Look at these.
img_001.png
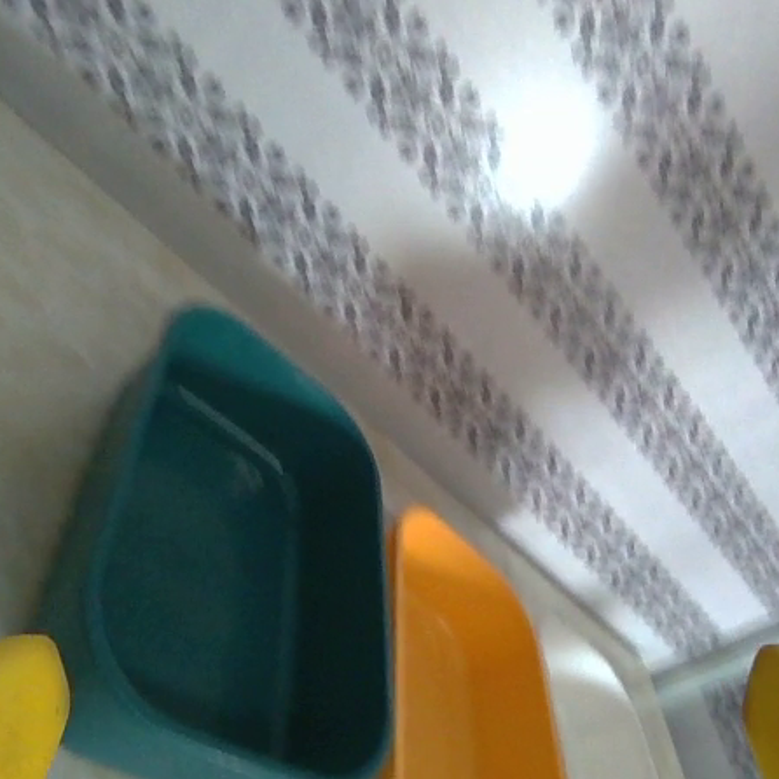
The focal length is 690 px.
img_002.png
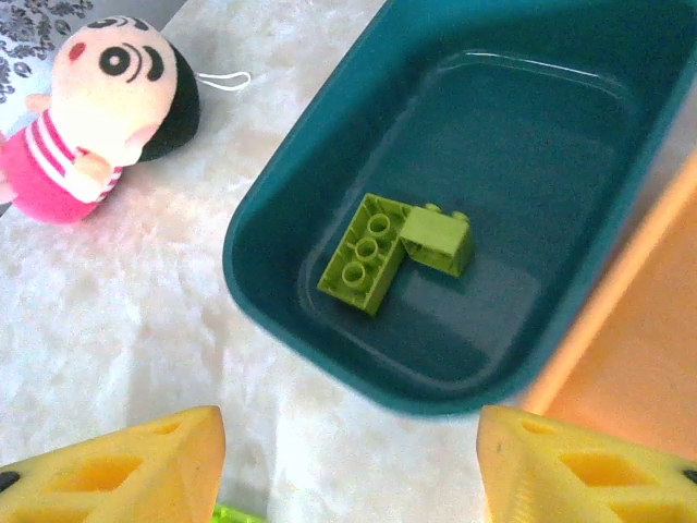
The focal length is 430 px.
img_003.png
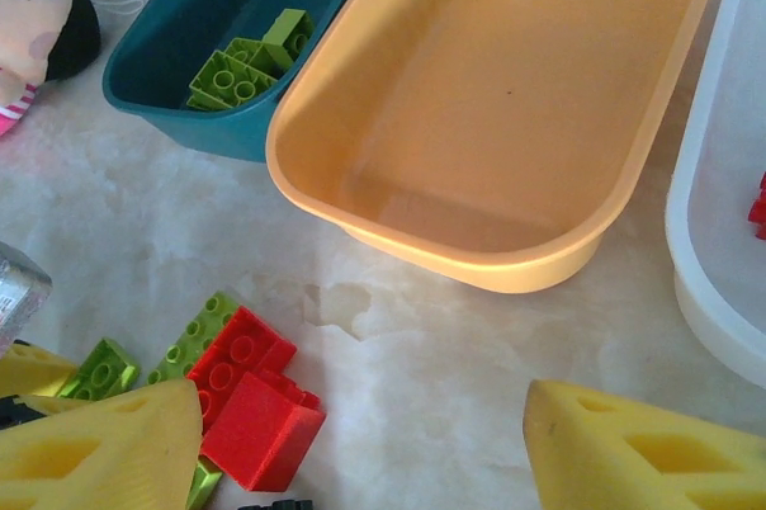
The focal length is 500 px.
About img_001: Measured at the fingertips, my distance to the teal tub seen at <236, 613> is 11.6 inches.
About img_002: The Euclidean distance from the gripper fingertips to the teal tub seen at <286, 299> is 6.4 inches.
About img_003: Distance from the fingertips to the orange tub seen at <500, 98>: 8.9 inches.
